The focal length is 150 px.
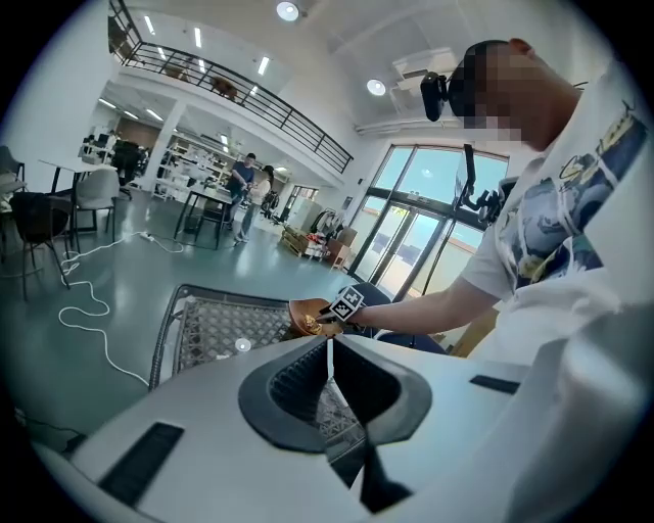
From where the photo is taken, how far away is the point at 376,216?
4.17 m

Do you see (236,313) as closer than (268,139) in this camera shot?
Yes

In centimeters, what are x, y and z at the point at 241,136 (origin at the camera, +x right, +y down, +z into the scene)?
(-236.5, -335.2, 318.4)

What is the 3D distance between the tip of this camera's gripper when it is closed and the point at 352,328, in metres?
0.43

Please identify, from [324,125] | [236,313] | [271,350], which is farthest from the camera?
[324,125]

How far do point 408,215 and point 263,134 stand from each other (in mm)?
4300

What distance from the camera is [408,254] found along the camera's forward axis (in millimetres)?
3491

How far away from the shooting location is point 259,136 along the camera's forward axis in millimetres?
3156

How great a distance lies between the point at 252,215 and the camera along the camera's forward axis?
9.121 feet

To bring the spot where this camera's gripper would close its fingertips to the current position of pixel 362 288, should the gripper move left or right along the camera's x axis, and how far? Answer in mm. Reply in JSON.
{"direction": "right", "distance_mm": 268}

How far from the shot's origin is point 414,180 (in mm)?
3535

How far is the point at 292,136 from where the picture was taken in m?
3.53

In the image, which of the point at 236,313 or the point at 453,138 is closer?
the point at 236,313

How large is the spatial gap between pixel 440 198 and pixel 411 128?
2.35 metres

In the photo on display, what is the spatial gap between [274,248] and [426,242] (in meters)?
3.49

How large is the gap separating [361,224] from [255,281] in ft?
11.29

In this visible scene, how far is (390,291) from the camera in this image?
360.8 centimetres

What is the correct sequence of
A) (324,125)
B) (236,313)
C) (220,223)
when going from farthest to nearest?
(324,125)
(220,223)
(236,313)

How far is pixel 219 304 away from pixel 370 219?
170.64 inches

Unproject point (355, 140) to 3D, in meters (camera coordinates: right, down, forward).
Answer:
(0.874, -4.070, 4.451)

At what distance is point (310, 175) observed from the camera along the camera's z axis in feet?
15.37

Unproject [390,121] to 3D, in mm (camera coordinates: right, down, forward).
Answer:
(1798, -4077, 3437)

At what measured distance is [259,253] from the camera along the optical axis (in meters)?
2.76

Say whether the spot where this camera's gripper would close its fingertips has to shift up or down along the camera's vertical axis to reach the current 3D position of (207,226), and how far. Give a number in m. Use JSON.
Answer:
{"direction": "up", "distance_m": 0.706}

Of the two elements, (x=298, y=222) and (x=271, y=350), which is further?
(x=298, y=222)

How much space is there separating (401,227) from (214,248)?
399.4cm

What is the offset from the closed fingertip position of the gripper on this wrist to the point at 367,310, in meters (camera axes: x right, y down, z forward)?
(0.110, 0.102, 0.352)
